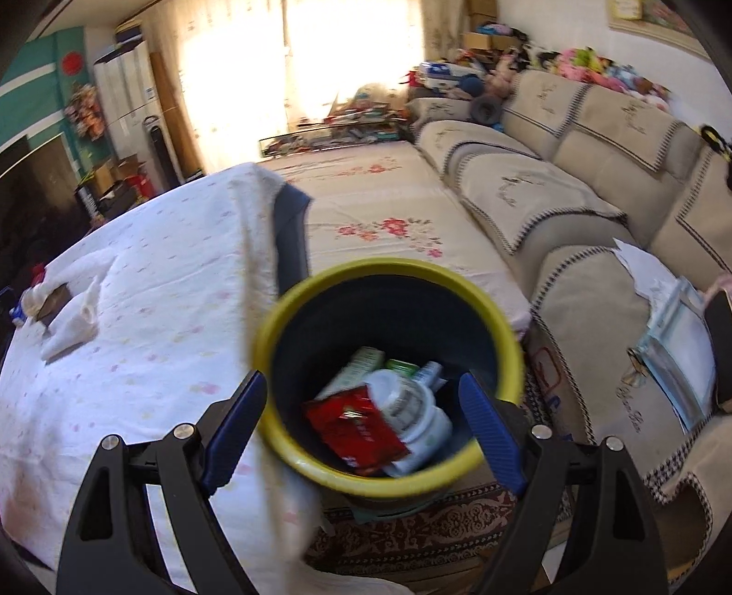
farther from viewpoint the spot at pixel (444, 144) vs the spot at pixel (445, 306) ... The spot at pixel (444, 144)
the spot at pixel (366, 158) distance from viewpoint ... 1879 millimeters
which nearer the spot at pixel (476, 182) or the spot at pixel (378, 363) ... The spot at pixel (378, 363)
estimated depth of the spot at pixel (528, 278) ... 805 millimeters
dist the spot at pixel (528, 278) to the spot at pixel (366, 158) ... 1519 millimeters
